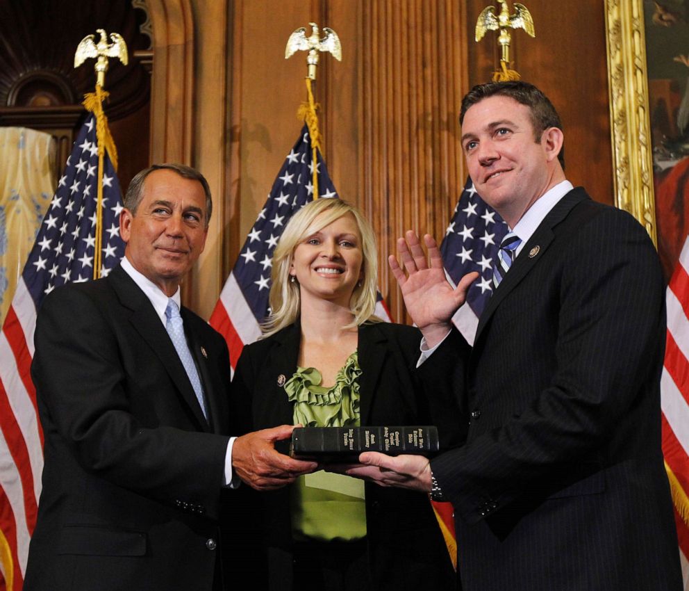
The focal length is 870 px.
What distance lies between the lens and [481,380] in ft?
7.48

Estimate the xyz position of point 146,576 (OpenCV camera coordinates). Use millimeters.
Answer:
(-553, 783, 2418)

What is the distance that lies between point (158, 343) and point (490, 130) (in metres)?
1.20

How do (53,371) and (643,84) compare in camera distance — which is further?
(643,84)

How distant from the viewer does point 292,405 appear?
9.93 ft

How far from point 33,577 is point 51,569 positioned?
0.33 ft

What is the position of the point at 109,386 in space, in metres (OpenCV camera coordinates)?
(-0.67, 0.26, 2.46)

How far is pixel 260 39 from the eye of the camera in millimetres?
5266

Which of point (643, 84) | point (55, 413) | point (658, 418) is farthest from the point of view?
point (643, 84)

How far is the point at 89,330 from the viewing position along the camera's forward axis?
102 inches

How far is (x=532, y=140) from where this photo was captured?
252 cm

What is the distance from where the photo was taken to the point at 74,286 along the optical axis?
274 cm

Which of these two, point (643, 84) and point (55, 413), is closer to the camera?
point (55, 413)

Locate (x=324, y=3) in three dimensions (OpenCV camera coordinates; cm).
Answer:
(-12, -177, 527)

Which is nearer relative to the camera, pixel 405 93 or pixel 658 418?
pixel 658 418

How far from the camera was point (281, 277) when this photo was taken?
11.3ft

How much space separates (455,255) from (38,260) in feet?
7.59

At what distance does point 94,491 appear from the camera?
2.48 metres

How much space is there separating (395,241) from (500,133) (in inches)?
93.3

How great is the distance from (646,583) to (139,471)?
133 centimetres

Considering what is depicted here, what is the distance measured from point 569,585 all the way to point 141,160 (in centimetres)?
499

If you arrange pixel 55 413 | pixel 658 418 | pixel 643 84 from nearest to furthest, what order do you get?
1. pixel 658 418
2. pixel 55 413
3. pixel 643 84

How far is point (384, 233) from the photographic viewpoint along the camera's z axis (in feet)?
16.2
